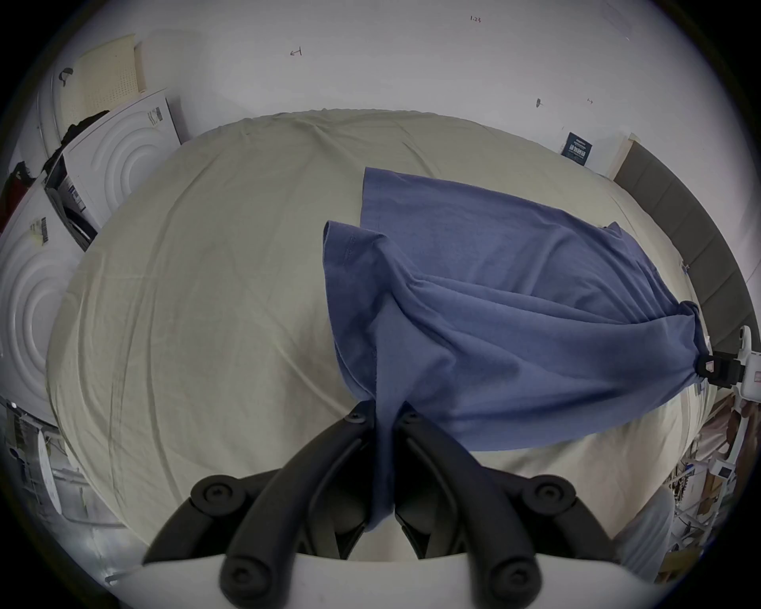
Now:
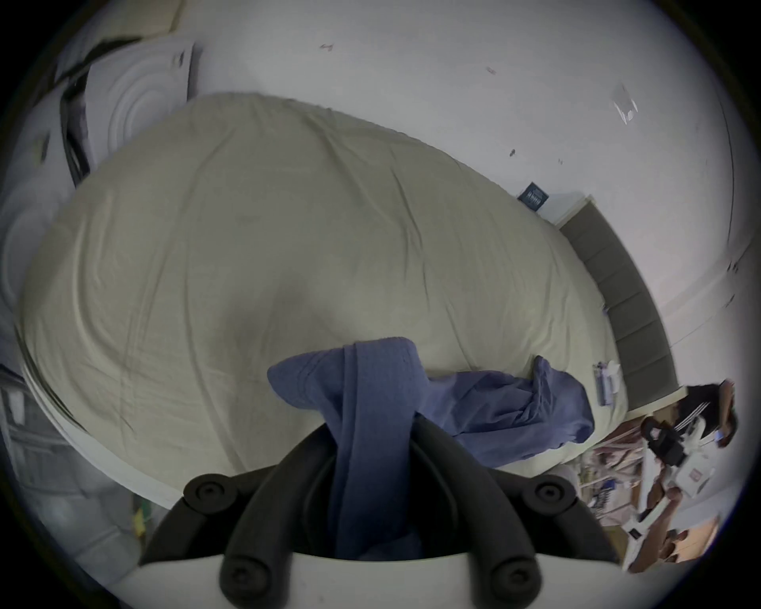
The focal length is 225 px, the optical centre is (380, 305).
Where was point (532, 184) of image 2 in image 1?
[571, 135]
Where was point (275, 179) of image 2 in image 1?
[253, 188]
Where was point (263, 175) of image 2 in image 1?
[240, 189]
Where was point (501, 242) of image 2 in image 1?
[566, 201]
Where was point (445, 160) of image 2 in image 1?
[467, 126]
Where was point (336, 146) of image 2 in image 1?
[331, 136]
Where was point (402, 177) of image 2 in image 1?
[418, 146]
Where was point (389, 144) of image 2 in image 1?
[396, 121]
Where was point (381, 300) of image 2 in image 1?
hidden
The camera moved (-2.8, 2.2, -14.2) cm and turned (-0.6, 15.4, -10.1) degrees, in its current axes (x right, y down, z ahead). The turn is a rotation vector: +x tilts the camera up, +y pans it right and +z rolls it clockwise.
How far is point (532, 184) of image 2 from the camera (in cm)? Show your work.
Match in image 1: (571, 135)
Lens distortion: too large to triangulate
Depth ≈ 95.5 cm
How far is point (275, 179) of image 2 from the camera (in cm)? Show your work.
Match in image 1: (253, 188)
Lens distortion: too large to triangulate
Depth ≈ 37.2 cm
